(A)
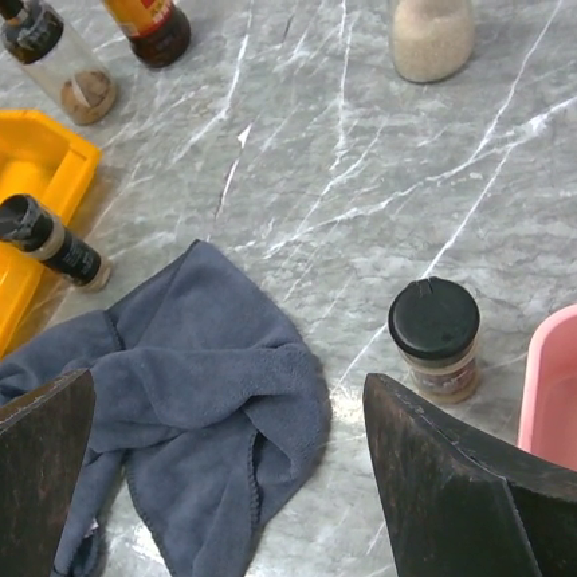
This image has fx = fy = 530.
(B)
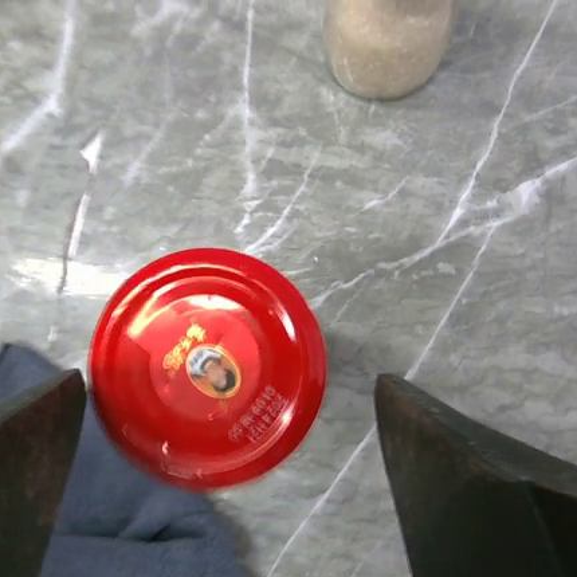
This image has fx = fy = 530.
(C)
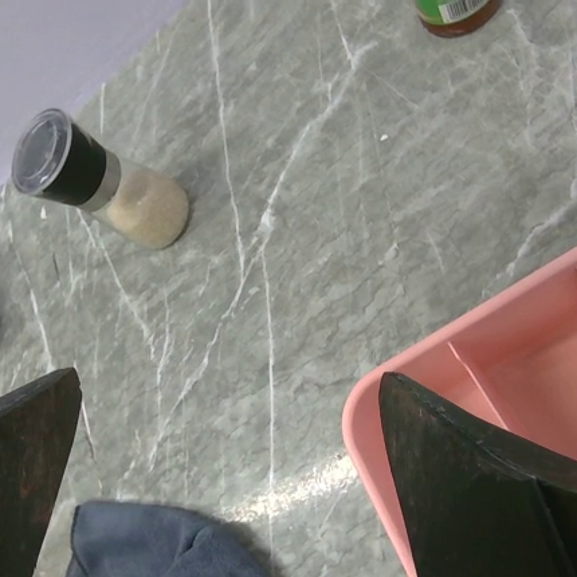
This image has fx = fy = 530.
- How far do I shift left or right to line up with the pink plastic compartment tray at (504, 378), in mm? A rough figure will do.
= 146 right
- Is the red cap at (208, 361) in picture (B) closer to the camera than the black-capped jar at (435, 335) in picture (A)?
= Yes
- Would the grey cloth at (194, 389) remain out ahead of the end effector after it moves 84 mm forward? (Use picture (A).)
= Yes
